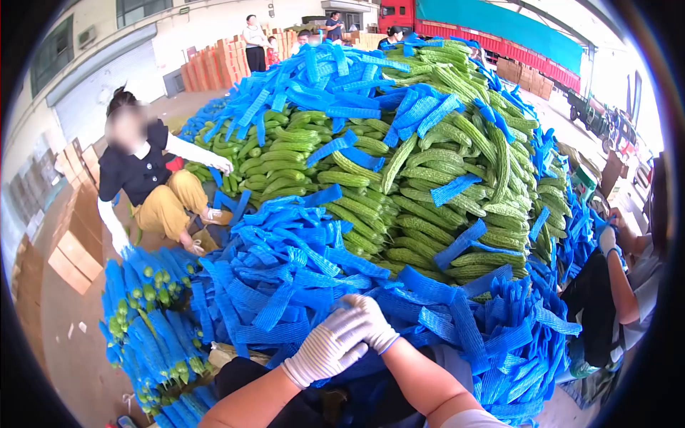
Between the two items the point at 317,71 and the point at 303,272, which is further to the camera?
the point at 317,71

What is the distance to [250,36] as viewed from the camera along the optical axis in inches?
93.69

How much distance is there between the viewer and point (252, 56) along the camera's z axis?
2584mm

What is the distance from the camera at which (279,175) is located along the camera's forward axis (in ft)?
3.336

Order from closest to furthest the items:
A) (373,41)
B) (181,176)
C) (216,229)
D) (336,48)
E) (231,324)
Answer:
(231,324), (181,176), (336,48), (216,229), (373,41)

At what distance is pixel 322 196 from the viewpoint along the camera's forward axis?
0.903m

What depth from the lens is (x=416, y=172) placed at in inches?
29.74

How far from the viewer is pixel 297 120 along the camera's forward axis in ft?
2.990

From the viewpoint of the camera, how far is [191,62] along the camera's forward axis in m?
3.615

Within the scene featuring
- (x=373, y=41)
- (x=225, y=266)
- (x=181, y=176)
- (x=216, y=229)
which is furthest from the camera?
(x=373, y=41)

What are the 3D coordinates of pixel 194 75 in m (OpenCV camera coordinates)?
(-3.475, -3.278, 3.898)

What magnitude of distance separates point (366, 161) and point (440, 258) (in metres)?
0.458

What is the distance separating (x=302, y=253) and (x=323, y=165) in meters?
0.457

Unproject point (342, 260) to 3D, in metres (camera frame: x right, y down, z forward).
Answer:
(0.030, 0.174, 0.705)

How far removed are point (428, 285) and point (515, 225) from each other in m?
0.444

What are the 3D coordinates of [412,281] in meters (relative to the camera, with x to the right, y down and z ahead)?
(0.239, 0.226, 0.609)

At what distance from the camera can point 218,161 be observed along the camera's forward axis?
1012 millimetres

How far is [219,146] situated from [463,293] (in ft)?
4.853

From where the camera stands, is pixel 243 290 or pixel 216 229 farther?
pixel 216 229

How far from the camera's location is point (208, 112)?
207.7 cm

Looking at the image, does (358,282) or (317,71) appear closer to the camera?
(358,282)

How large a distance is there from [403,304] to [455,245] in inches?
11.97

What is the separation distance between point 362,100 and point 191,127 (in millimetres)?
1984
